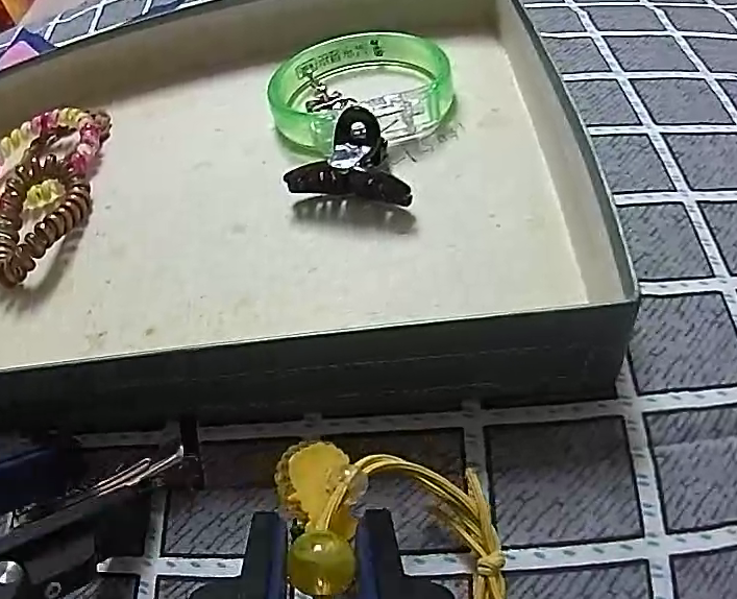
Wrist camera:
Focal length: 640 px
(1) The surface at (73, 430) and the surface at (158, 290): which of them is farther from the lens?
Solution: The surface at (158, 290).
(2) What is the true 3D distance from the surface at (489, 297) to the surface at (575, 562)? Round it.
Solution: Approx. 8 cm.
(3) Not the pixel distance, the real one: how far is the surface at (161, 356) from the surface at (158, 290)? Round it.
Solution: Approx. 6 cm.
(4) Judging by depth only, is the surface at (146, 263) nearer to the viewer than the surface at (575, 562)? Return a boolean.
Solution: False
